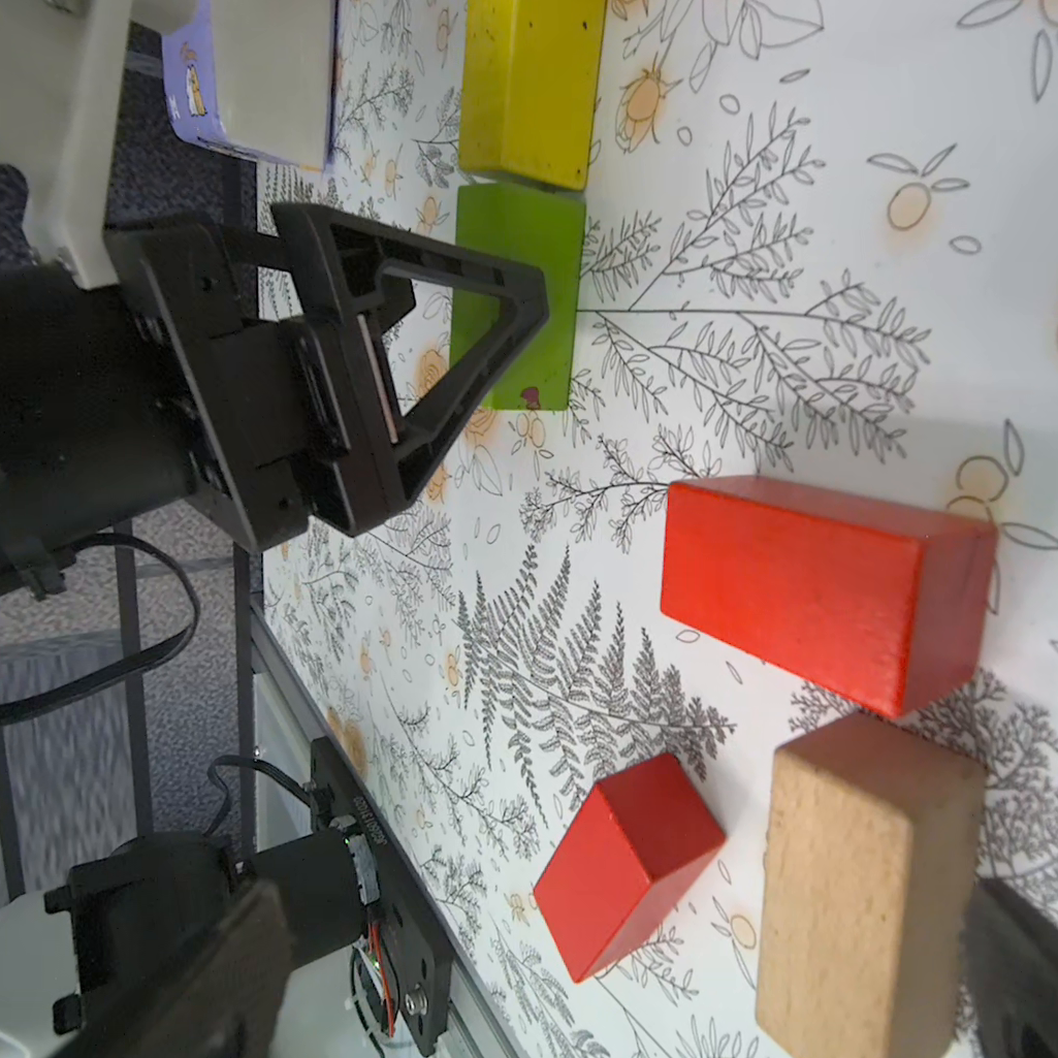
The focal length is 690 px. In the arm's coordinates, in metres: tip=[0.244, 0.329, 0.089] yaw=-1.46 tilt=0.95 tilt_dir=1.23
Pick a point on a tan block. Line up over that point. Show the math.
Tan block: pixel (862, 917)
Where the gripper would land: (835, 803)
Error right in the picture ≈ 0.006 m
Error up in the picture ≈ -0.018 m
Picture right, in the arm's axes = (cos(yaw), sin(yaw)) = (cos(-1.46), sin(-1.46)) = (0.111, -0.994)
Picture up, in the arm's axes = (-sin(yaw), cos(yaw)) = (0.994, 0.111)
Move = error right · picture right + error up · picture up = 0.006 · (0.111, -0.994) + (-0.018) · (0.994, 0.111) = (-0.017, -0.008) m
Goal = tip + move = (0.244, 0.329) + (-0.017, -0.008) = (0.227, 0.321) m
Length of the move = √((-0.017)² + (-0.008)²) = 0.019 m
Lined up to begin with (within 0.02 m)? 0.019 < 0.02, so yes
